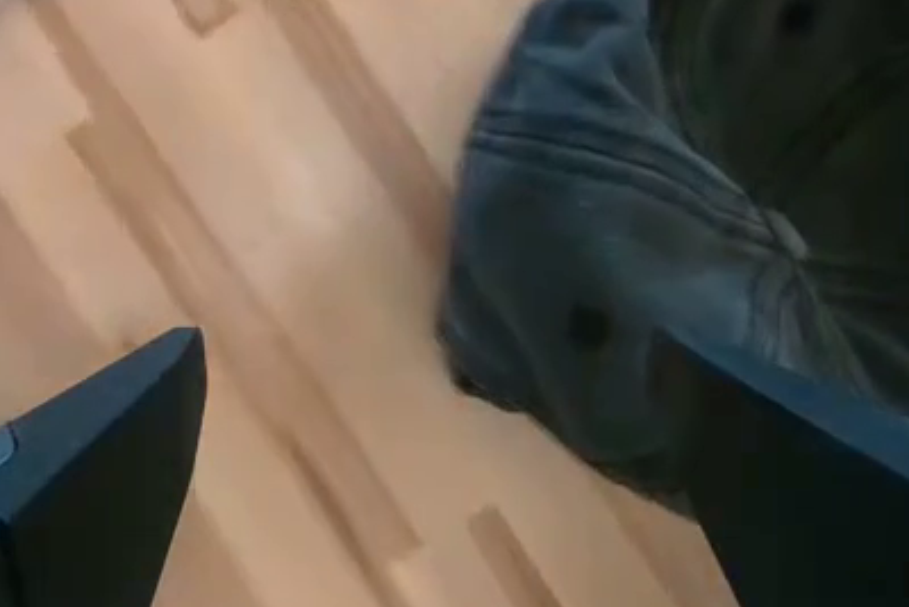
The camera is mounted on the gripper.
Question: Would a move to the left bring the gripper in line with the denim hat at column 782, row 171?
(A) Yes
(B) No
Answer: (B)

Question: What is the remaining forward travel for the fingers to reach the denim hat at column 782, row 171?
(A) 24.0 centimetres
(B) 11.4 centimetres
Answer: (B)

